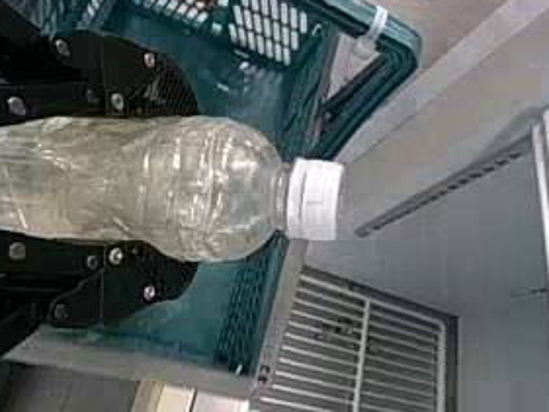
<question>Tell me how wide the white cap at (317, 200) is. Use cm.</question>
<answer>about 1.7 cm</answer>
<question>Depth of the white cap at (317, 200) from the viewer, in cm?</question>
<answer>about 14.4 cm</answer>
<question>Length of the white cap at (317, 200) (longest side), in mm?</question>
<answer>about 28 mm</answer>
